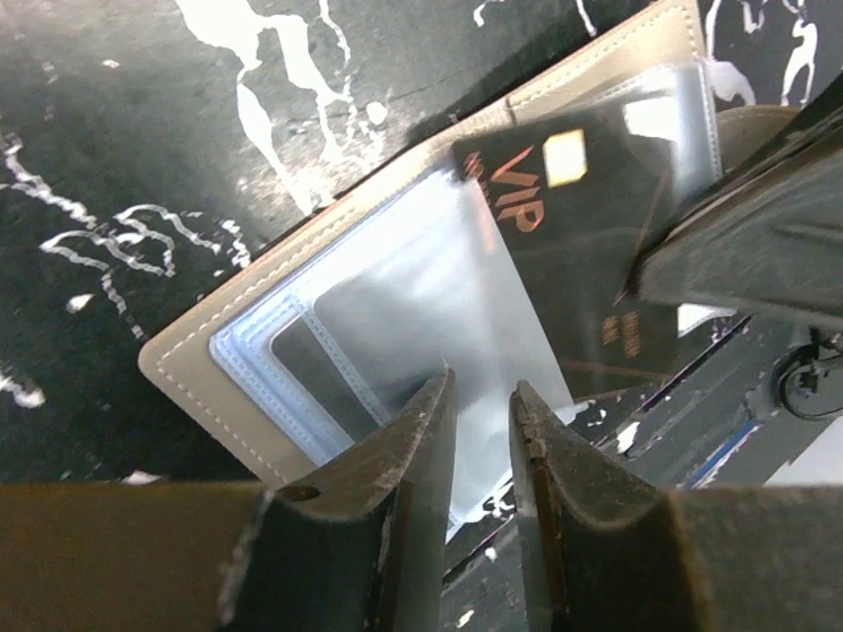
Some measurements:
Q: How far in front of the tool tip does the dark VIP card near [580, 171] sit along the gripper's pointing direction, ignoring sideways offset, in m?
A: 0.037
Q: Sighting down the gripper, is the dark VIP card near [580, 171] within 0.03 meters of that line?
A: No.
Q: Quick one: depth of the wallet near [187, 358], in m?
A: 0.121
